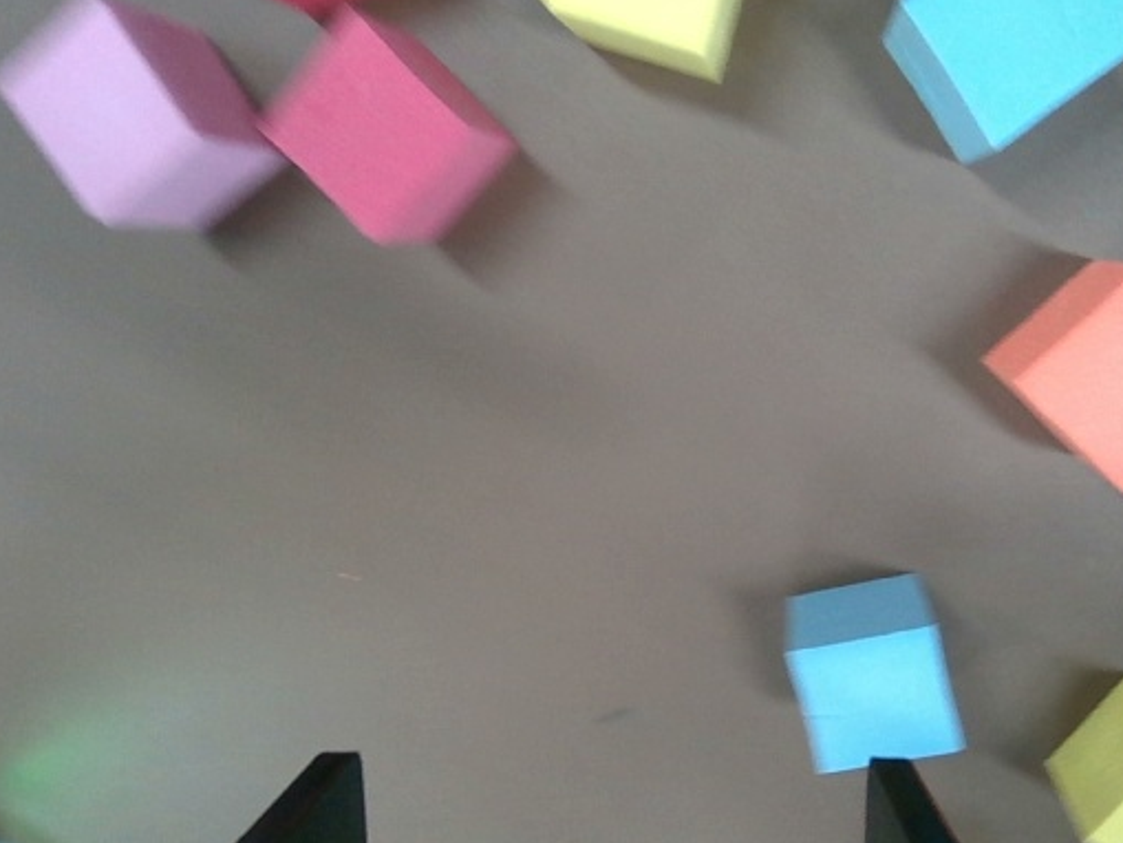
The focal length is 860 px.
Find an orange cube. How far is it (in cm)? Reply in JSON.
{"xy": [1117, 374], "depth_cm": 30.9}
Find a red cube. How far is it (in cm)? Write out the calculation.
Location: (387, 124)
Edges: (311, 58), (467, 211)
Span in pixels = sqrt((467 - 311)^2 + (211 - 58)^2) = 219 px
Real span: about 8.6 cm
Depth = focal length * real span / span in pixels = 860 * 8.6 / 219 = 33.8 cm
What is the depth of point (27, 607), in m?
0.479
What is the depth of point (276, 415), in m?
0.425
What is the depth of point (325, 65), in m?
0.319
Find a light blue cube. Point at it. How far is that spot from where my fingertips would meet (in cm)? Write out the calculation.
Where the fingertips would meet: pixel (615, 805), depth: about 16.4 cm
Light blue cube: pixel (874, 671), depth: about 35.2 cm
Forward = object depth - fingertip depth = 35.2 - 16.4 = 18.8 cm
Right of the fingertips: about 9.5 cm
Down from the fingertips: about 1.6 cm
Straight-line distance = sqrt(forward^2 + right^2 + down^2) = sqrt(18.8^2 + 9.5^2 + 1.6^2) = 21.1 cm
